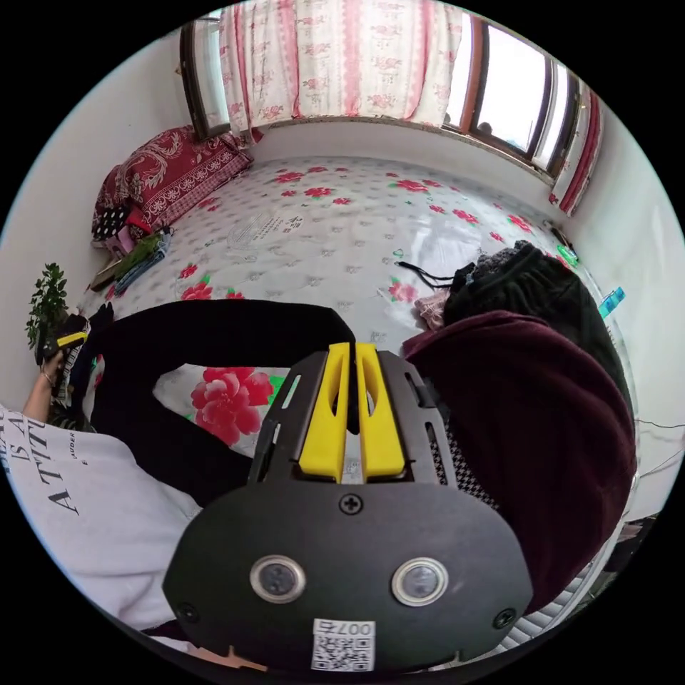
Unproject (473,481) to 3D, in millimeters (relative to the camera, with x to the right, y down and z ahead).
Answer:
(228, 227, 257)

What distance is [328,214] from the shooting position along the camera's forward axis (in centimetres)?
75.6

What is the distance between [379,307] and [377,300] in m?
0.025

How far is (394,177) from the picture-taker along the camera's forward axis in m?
1.002

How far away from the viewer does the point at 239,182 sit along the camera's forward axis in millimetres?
1087

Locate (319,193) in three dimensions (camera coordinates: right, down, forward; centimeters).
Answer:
(-11.4, -80.9, 86.8)

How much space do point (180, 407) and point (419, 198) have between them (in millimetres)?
1341

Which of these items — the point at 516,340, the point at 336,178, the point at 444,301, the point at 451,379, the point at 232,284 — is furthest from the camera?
the point at 336,178

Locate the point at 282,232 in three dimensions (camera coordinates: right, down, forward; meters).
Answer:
(-0.234, -0.462, 0.703)

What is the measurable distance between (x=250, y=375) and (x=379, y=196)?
3.342 feet

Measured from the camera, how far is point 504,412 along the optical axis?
0.756 feet

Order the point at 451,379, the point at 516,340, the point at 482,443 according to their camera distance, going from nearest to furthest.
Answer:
the point at 516,340 < the point at 482,443 < the point at 451,379

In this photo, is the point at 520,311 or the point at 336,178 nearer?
the point at 520,311

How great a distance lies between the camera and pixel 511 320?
0.717ft

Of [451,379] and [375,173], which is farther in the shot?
[375,173]

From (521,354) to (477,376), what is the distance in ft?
0.278

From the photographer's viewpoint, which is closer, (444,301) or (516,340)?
(516,340)

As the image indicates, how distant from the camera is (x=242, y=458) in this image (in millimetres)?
350

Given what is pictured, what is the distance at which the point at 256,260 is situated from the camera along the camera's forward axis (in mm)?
628

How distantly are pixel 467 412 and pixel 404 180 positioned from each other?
54.26 inches

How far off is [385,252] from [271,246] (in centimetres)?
41.1

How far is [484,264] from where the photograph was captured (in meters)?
0.348

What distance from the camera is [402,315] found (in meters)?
0.507
